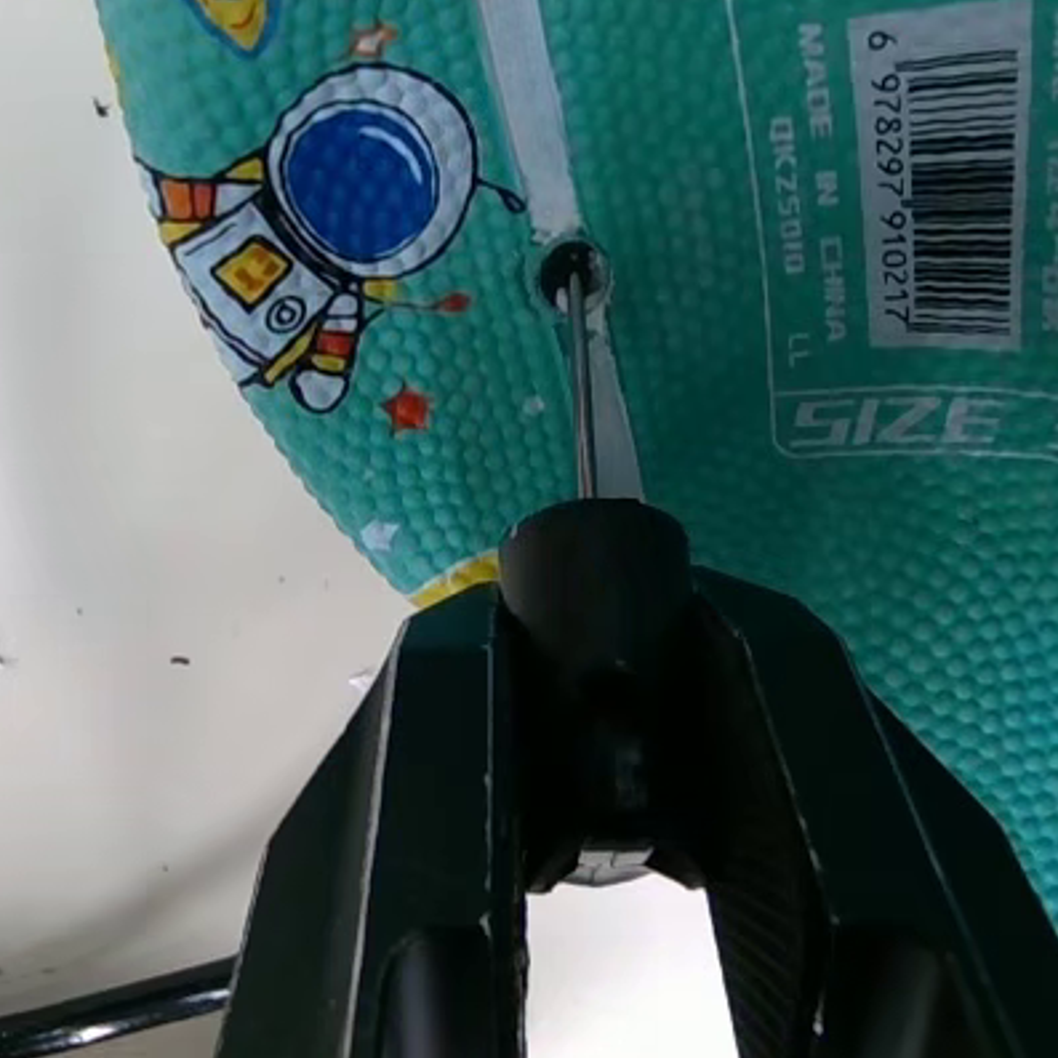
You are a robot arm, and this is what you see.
how long the white barcode label at [942, 73] in real life
Tell me briefly.
=> It's 31 mm long.
What's the actual width across the white barcode label at [942, 73]? Tell me briefly.
=> I'd say 14 mm.
How far does the white barcode label at [942, 73] lie from the point of view of this shot? Tell me briefly.
=> The camera is 88 mm from the white barcode label at [942, 73].
